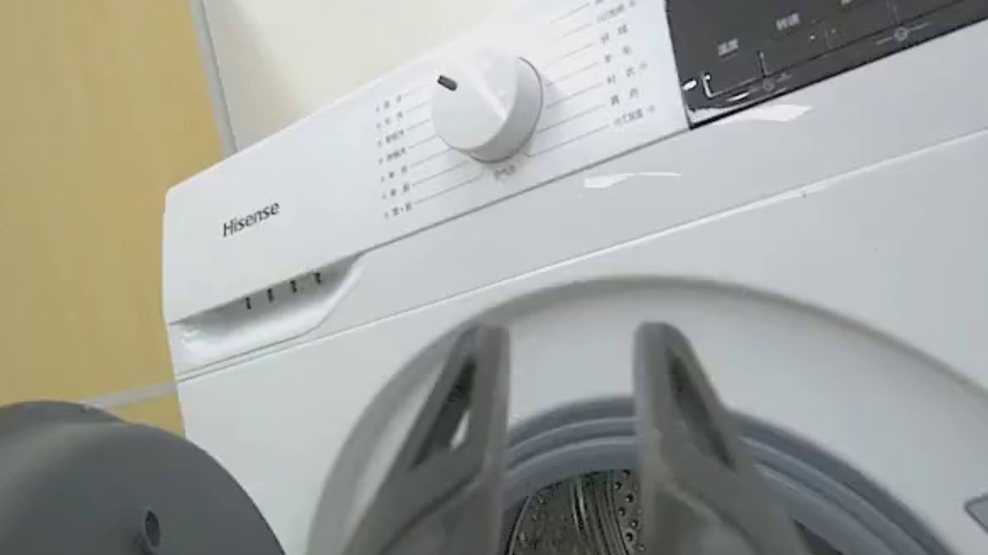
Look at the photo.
object width the dial: 2.1 inches
the dial distance to camera: 15.3 inches
